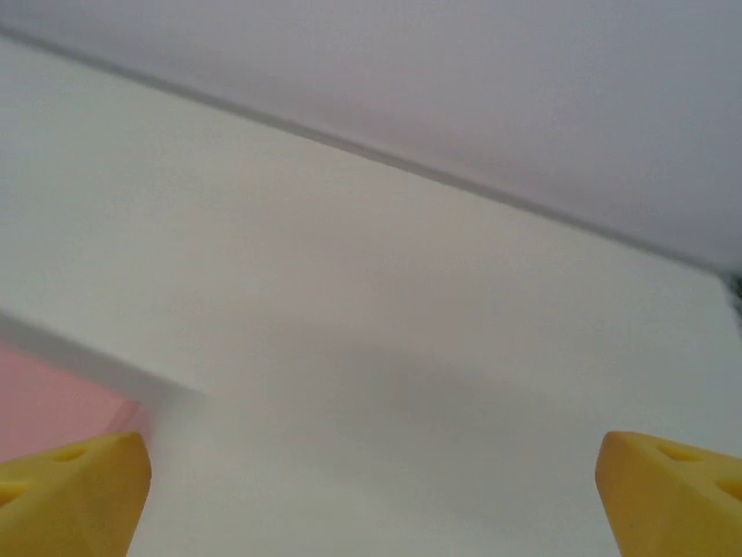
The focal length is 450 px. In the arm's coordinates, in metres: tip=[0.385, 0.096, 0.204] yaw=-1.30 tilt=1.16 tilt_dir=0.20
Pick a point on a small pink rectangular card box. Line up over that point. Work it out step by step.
Small pink rectangular card box: pixel (52, 409)
Where the gripper would land: below the picture
Error right in the picture: about -0.160 m
Error up in the picture: about 0.077 m
Picture right, in the arm's axes = (cos(yaw), sin(yaw)) = (cos(-1.30), sin(-1.30)) = (0.267, -0.964)
Picture up, in the arm's axes = (-sin(yaw), cos(yaw)) = (0.964, 0.267)
Move = error right * picture right + error up * picture up = -0.160 * (0.267, -0.964) + 0.077 * (0.964, 0.267) = (0.032, 0.175) m
Target = tip + move = (0.385, 0.096) + (0.032, 0.175) = (0.417, 0.271) m
Length of the move = sqrt(0.032^2 + 0.175^2) = 0.178 m
Lined up before moving (within 0.02 m)? 0.178 >= 0.02, so no
